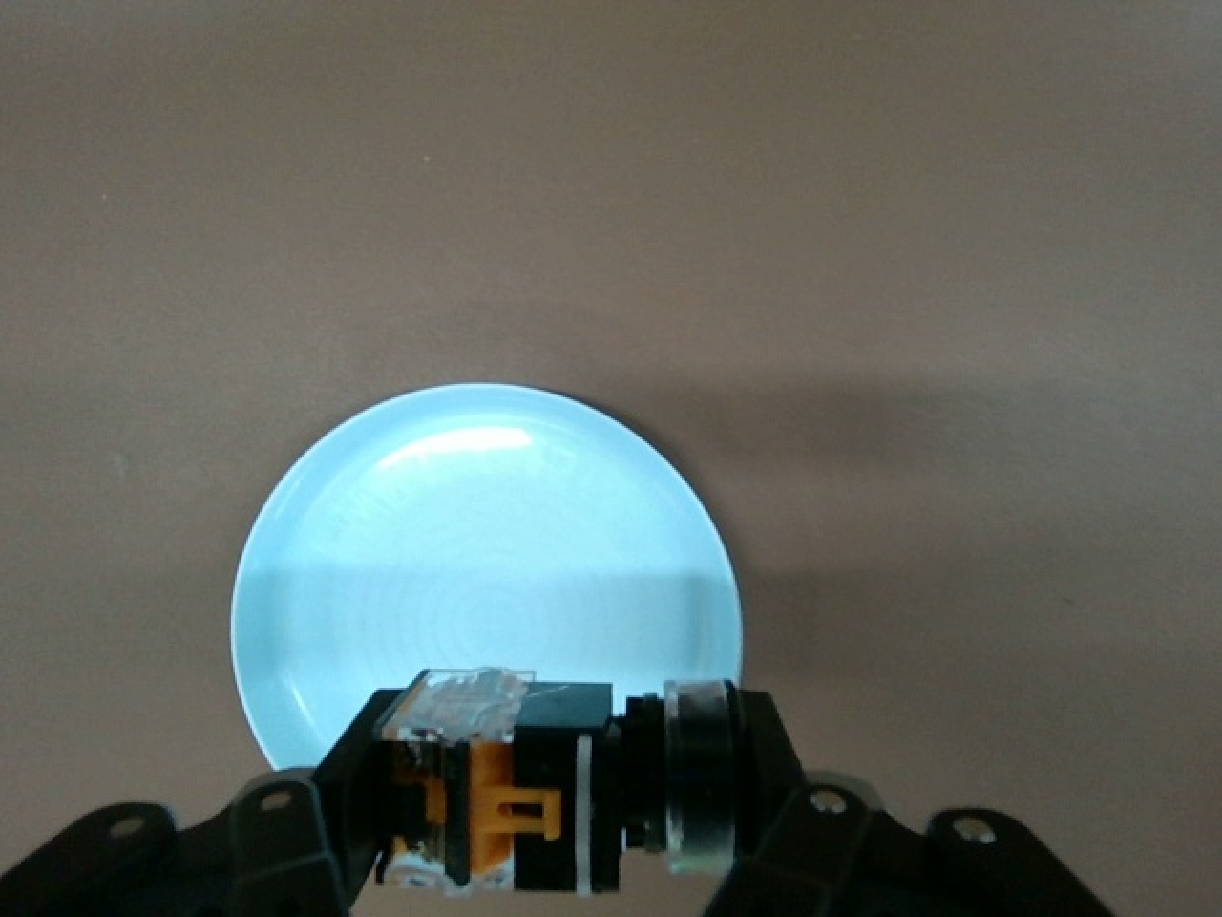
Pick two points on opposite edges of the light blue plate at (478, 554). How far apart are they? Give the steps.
Real size ≈ 17.5 cm
Opposite edges: (232, 601), (710, 516)
Size in pixels = sqrt((710 - 232)^2 + (601 - 516)^2) = 485 px
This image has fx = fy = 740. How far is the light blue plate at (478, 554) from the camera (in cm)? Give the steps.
Distance from the camera = focal length * real size / size in pixels = 740 * 17.5 / 485 = 26.7 cm
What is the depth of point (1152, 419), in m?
0.277
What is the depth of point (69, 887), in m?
0.091
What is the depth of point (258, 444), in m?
0.281
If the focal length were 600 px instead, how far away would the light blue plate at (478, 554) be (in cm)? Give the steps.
Distance from the camera = focal length * real size / size in pixels = 600 * 17.5 / 485 = 21.6 cm
